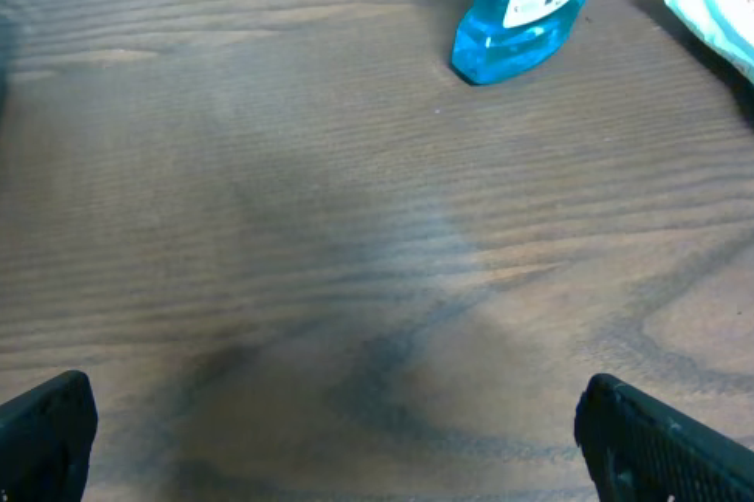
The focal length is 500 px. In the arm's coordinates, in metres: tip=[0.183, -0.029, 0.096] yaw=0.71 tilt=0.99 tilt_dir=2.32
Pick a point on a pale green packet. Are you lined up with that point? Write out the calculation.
Pale green packet: at (750, 11)
Going straight down, the gripper lands at: (341, 457)
Error right in the image ≈ 0.202 m
Error up in the image ≈ 0.198 m
Image right, in the arm's axes = (cos(yaw), sin(yaw)) = (cos(0.71), sin(0.71)) = (0.758, 0.652)
Image up, in the arm's axes = (-sin(yaw), cos(yaw)) = (-0.652, 0.758)
Move = error right × image right + error up × image up = 0.202 × (0.758, 0.652) + 0.198 × (-0.652, 0.758) = (0.024, 0.282) m
Goal = tip + move = (0.183, -0.029) + (0.024, 0.282) = (0.207, 0.253) m
Length of the move = √(0.024² + 0.282²) = 0.283 m
Lined up (within 0.02 m)? 0.283 ≥ 0.02, so no
